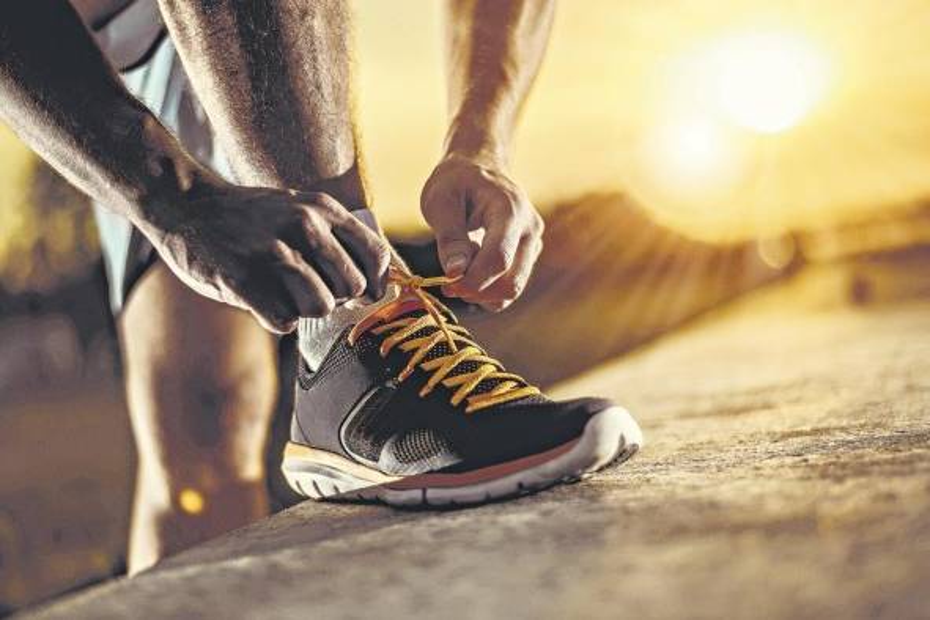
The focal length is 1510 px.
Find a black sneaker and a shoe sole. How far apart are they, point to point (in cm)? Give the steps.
Black sneaker: at (436, 417), depth ≈ 118.0 cm
Shoe sole: at (465, 487), depth ≈ 115.5 cm
Offset across the image ≈ 5.6 cm
Depth offset = 118.0 − 115.5 = 2.5 cm
Total distance = √(offset across the image² + depth offset²) = √(5.6² + 2.5²) = 6.1 cm
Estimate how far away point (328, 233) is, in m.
1.044
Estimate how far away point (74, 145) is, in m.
1.096
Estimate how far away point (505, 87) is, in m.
1.483
